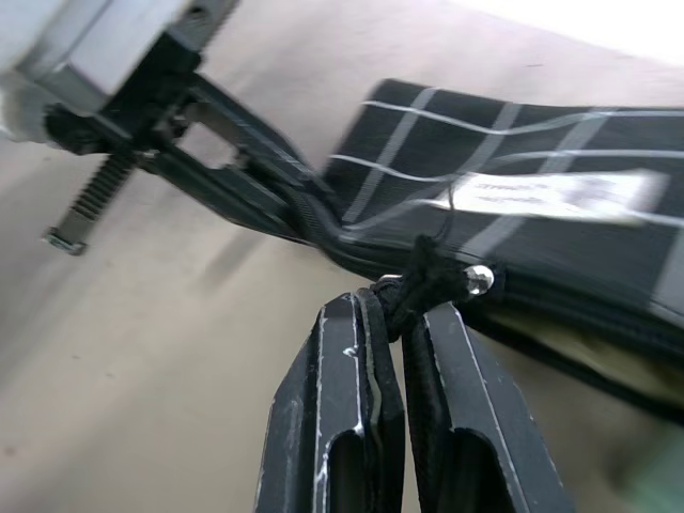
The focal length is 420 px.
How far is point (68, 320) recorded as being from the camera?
0.652 ft

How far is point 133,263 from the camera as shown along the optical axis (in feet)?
0.666

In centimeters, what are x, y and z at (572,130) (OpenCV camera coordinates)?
(8.4, -4.5, 14.7)

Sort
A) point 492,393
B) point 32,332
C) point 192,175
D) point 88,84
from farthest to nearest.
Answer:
point 32,332 → point 192,175 → point 88,84 → point 492,393

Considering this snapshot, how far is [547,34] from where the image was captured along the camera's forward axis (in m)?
0.208

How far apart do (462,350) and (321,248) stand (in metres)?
0.079

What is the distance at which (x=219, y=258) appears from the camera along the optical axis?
0.631ft

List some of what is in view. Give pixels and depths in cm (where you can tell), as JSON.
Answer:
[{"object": "black zipper pull cord", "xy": [423, 273]}, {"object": "small shiny metal slider", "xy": [478, 280], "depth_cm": 9.3}]

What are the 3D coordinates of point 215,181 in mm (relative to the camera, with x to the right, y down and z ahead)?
(-42, -27, 146)

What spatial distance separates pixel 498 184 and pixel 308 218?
6.3 centimetres

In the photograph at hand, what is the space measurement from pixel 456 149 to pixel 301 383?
0.132m

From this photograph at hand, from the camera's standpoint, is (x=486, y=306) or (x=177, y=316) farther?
(x=177, y=316)

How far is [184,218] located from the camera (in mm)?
206

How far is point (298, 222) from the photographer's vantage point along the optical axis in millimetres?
151

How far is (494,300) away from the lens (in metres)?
0.099

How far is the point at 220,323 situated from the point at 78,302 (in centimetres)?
8.0

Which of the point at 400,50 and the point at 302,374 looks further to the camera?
the point at 400,50

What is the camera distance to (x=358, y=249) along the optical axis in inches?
4.90
